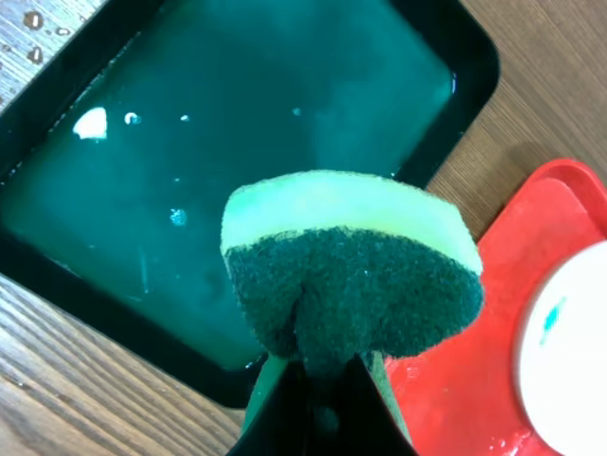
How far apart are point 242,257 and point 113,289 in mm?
198

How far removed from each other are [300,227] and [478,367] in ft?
0.99

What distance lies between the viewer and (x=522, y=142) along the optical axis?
0.31 m

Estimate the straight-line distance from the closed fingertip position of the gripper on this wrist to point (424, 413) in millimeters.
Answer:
247

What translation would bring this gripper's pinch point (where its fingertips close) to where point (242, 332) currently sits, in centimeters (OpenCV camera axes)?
(-4.3, 3.1, 16.3)

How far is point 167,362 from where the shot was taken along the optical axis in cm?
22.0

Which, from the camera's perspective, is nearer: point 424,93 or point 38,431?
point 38,431

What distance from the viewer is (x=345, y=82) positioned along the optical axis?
0.27 m

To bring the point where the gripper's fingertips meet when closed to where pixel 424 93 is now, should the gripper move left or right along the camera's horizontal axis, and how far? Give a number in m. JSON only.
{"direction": "right", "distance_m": 0.079}

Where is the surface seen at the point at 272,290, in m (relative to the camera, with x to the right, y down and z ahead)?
(-0.005, 0.011, 0.073)

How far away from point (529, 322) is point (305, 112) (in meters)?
0.23

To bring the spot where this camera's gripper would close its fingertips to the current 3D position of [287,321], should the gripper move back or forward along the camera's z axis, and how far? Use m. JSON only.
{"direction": "back", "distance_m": 0.017}

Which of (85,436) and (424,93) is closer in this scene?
(85,436)

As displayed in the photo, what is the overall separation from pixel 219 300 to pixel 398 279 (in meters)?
0.20

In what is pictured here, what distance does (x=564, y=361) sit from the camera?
32.4 centimetres

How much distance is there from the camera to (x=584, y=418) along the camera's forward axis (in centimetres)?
33.5

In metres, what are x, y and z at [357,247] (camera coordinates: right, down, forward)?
(0.009, 0.003, 0.068)

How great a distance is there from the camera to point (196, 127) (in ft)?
0.80

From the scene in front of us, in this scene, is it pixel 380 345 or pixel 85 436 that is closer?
pixel 380 345

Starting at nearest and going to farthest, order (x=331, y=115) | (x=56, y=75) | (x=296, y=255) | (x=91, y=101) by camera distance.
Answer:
(x=296, y=255), (x=56, y=75), (x=91, y=101), (x=331, y=115)

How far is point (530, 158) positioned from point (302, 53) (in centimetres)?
19.5

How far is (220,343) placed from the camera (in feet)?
0.84

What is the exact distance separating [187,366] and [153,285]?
50 mm

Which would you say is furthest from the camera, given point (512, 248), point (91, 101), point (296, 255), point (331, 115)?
point (512, 248)

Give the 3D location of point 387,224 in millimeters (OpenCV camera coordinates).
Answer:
(14, -1, 69)

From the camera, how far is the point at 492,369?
315 mm

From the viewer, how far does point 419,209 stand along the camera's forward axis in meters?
0.07
